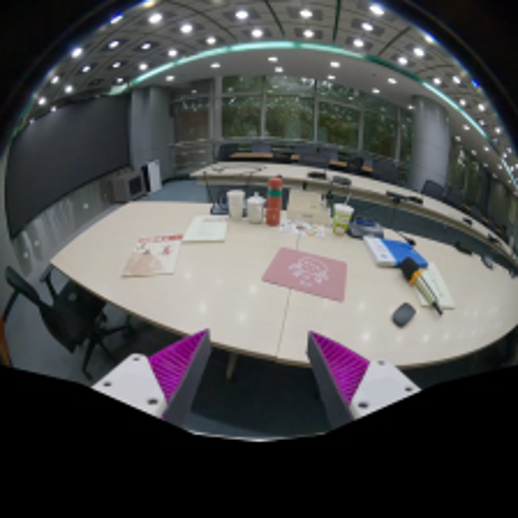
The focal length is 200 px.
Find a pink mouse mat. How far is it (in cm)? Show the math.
Pixel: (304, 274)
Endpoints: (270, 264), (344, 282)
Apparent span = sqrt((344 - 270)^2 + (282 - 264)^2) = 76 px
Physical span: about 25.7 cm
Distance from the camera = focal length * physical span / apparent span = 200 * 25.7 / 76 = 67.6 cm
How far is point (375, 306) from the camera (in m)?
0.527
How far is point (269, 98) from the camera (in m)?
4.033
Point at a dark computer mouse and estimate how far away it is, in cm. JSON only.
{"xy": [403, 315], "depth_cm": 46.2}
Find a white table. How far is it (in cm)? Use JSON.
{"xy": [232, 290], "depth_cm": 58.6}
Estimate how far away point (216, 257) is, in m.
0.720
